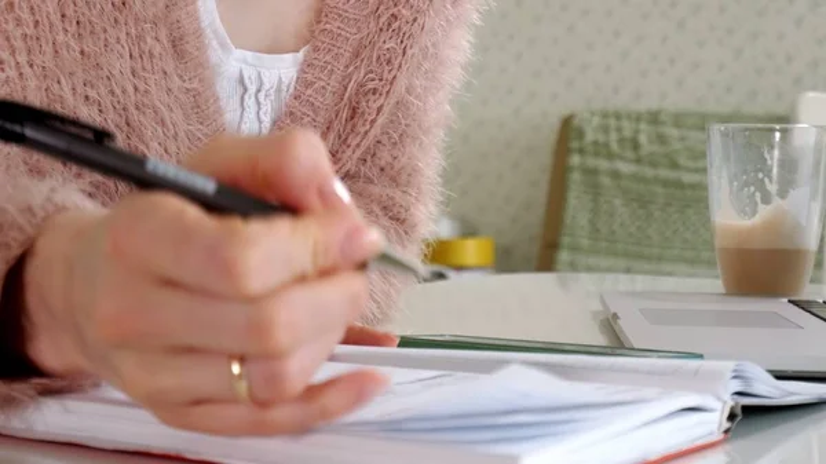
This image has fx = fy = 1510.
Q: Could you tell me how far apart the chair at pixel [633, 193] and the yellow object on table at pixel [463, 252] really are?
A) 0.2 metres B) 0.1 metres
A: A
